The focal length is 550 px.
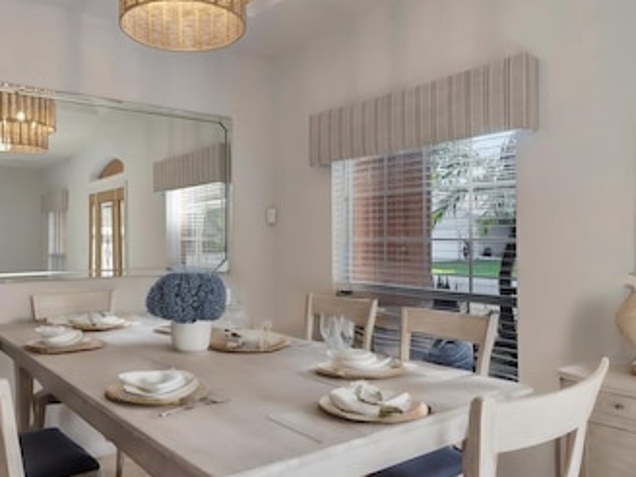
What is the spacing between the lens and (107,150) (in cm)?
335

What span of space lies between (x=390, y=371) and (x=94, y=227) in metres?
2.28

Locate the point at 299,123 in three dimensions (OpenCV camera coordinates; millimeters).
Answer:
(-161, -865, 4070)

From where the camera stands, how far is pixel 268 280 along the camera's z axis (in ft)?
14.0

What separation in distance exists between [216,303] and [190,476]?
3.08 feet

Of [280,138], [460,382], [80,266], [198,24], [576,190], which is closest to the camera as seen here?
[460,382]

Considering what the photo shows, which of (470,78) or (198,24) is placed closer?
(198,24)

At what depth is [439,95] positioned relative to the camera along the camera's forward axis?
3060 millimetres

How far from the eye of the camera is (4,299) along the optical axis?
2959 mm

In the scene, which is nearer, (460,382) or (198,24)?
(460,382)

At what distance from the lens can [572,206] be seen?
2.69 metres

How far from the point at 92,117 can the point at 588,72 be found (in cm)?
271

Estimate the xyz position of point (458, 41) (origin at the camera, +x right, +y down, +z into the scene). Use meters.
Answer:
(0.73, -1.07, 3.07)

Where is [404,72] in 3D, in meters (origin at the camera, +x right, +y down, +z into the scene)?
(0.49, -0.99, 3.34)

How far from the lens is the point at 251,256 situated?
13.7 ft

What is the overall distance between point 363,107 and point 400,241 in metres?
0.86

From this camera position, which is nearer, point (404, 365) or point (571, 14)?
point (404, 365)

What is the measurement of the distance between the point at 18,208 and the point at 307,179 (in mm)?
1975

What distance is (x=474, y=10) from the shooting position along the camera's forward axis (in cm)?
300

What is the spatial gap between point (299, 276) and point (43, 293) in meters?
1.80

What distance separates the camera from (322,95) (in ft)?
12.7

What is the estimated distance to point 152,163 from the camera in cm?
359

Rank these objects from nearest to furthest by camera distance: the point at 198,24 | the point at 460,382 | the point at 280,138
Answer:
the point at 460,382 < the point at 198,24 < the point at 280,138
